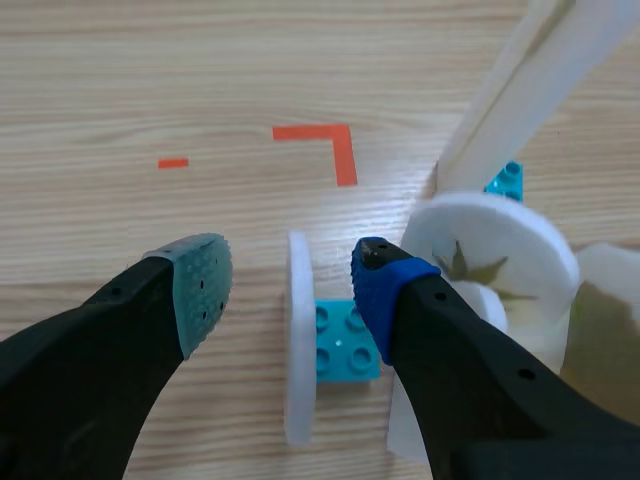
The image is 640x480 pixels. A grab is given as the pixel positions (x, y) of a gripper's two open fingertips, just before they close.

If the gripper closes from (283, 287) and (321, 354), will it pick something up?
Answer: No

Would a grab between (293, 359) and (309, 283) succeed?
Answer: No

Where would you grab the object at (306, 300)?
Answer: [[262, 320], [340, 319]]

